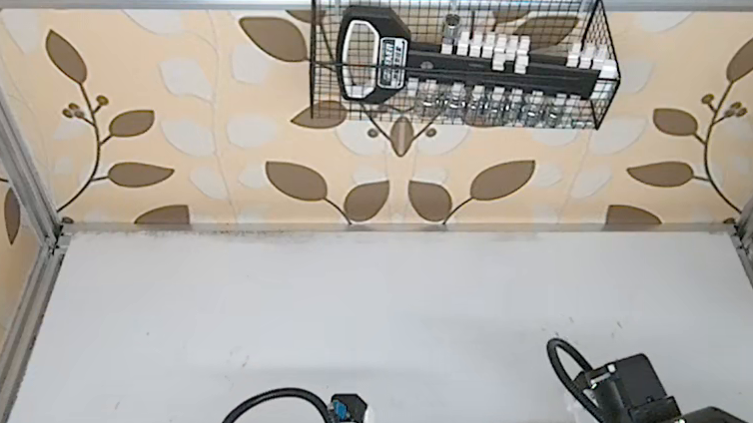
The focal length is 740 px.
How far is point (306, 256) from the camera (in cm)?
122.7
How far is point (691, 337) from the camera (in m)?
1.098
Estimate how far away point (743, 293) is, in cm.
114.8
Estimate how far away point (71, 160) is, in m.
1.167
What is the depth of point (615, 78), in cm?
84.8
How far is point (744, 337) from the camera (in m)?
1.100
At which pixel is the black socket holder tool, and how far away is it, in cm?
(489, 76), 83.3 cm
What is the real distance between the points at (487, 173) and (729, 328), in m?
0.434
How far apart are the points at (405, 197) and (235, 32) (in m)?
0.385
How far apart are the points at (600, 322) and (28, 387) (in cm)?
84.5
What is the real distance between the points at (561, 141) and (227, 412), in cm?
69.7
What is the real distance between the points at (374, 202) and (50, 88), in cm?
52.1
